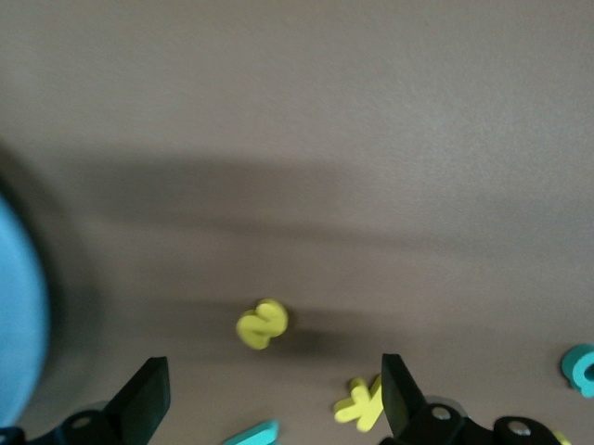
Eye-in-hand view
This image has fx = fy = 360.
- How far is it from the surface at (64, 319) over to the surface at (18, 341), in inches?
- Just about 0.9 in.
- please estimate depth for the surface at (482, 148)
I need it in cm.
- About 17.7 cm from the camera.
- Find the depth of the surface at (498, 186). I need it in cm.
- 18.0 cm, roughly.
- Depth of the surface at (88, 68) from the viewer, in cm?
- I'd say 17.0 cm.
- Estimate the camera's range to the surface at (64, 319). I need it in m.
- 0.195 m.
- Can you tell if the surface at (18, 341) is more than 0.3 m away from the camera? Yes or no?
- No
